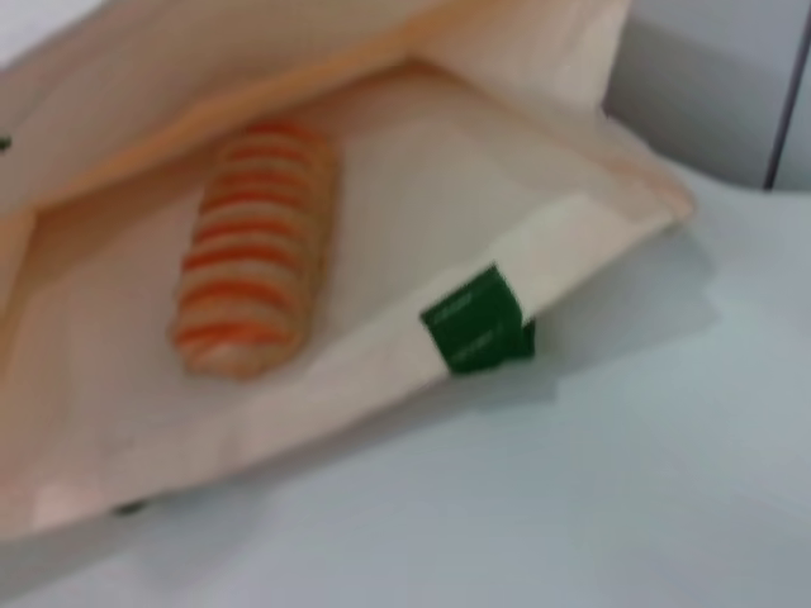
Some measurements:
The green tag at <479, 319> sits 31 cm from the camera.
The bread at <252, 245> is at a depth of 34 cm.
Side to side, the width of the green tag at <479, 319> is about 4 cm.
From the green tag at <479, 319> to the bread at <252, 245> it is 11 cm.
